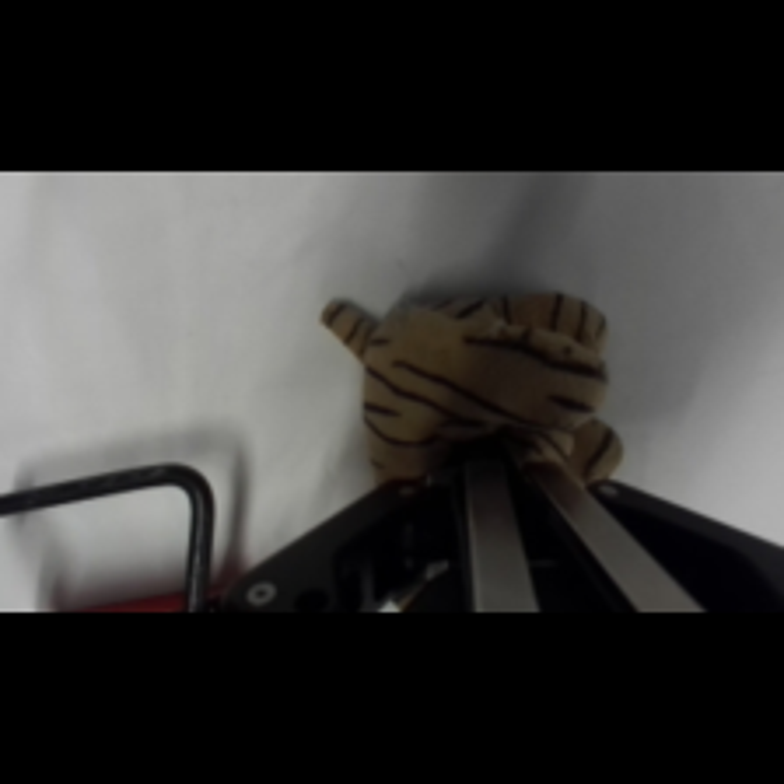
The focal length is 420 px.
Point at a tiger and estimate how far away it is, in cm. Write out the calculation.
Location: (530, 372)
Opposite edges: (364, 396), (602, 389)
Apparent size = √((602 - 364)² + (396 - 389)²) = 238 px
Real size ≈ 7.6 cm
Distance from the camera = focal length · real size / apparent size = 420 · 7.6 / 238 = 13.4 cm
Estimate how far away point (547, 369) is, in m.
0.128
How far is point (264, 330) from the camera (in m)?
0.164
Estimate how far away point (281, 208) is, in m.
0.156
